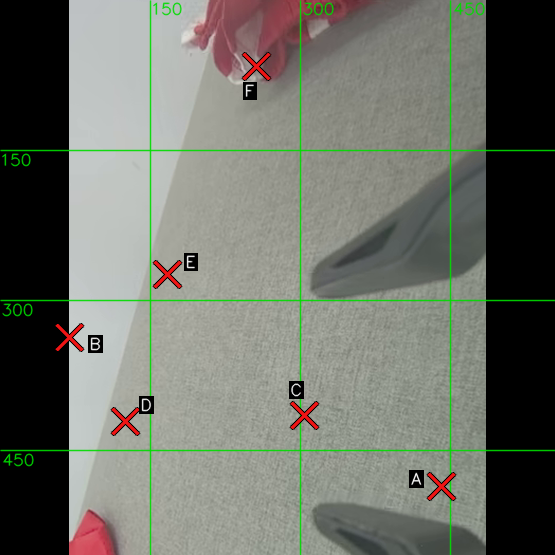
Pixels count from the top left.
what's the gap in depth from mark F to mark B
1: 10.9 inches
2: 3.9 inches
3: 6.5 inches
1: 10.9 inches
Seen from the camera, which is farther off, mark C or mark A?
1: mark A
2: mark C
2: mark C
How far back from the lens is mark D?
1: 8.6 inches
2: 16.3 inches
2: 16.3 inches
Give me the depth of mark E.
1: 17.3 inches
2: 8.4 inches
1: 17.3 inches
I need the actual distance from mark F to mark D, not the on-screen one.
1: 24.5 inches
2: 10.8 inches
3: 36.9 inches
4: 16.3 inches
2: 10.8 inches
